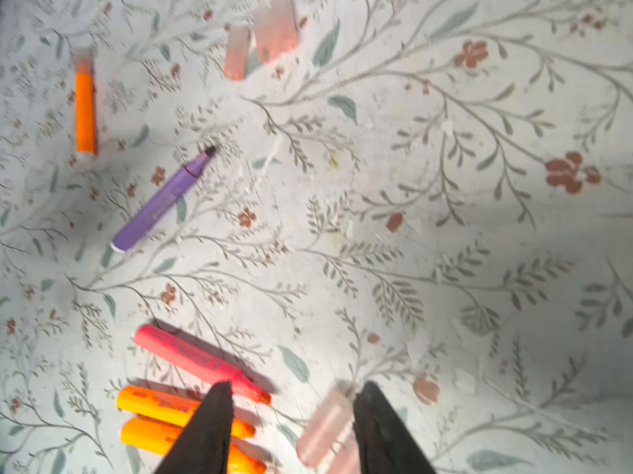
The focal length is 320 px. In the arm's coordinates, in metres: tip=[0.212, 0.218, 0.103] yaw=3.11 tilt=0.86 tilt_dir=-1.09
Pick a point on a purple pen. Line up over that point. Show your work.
Purple pen: at (161, 201)
Going straight down, the gripper lands at: (376, 356)
Gap right in the image ≈ -0.160 m
Gap up in the image ≈ 0.101 m
Image right, in the arm's axes = (cos(yaw), sin(yaw)) = (cos(3.11), sin(3.11)) = (-1.000, 0.032)
Image up, in the arm's axes = (-sin(yaw), cos(yaw)) = (-0.032, -1.000)
Move = gap right · image right + gap up · image up = -0.160 · (-1.000, 0.032) + 0.101 · (-0.032, -1.000) = (0.157, -0.106) m
Goal = tip + move = (0.212, 0.218) + (0.157, -0.106) = (0.369, 0.112) m
Length of the move = √(0.157² + (-0.106)²) = 0.189 m
Already lined up (within 0.02 m)? 0.189 ≥ 0.02, so no
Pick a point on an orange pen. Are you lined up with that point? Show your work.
Orange pen: at (84, 108)
Going straight down, the gripper lands at: (376, 356)
Gap right in the image ≈ -0.286 m
Gap up in the image ≈ 0.213 m
Image right, in the arm's axes = (cos(yaw), sin(yaw)) = (cos(3.11), sin(3.11)) = (-1.000, 0.032)
Image up, in the arm's axes = (-sin(yaw), cos(yaw)) = (-0.032, -1.000)
Move = gap right · image right + gap up · image up = -0.286 · (-1.000, 0.032) + 0.213 · (-0.032, -1.000) = (0.279, -0.222) m
Goal = tip + move = (0.212, 0.218) + (0.279, -0.222) = (0.491, -0.004) m
Length of the move = √(0.279² + (-0.222)²) = 0.357 m
Lined up (within 0.02 m)? 0.357 ≥ 0.02, so no
